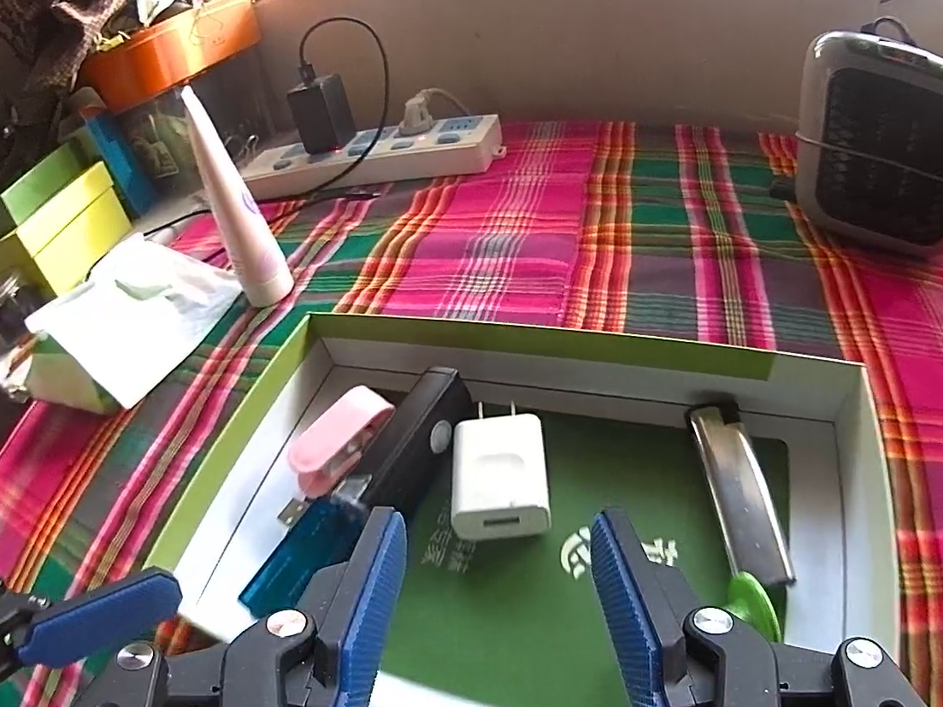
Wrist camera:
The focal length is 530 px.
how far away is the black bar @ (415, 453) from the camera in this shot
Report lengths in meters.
I'd say 0.188 m.
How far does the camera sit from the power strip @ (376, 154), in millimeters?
About 400 mm from the camera.
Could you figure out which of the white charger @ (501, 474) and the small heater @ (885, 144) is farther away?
Farther: the small heater
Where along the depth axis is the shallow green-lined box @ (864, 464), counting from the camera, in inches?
It's roughly 5.9 in from the lens.
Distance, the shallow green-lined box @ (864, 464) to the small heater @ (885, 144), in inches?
About 8.0 in apart.
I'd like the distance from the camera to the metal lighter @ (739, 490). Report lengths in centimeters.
16.7 cm, roughly.
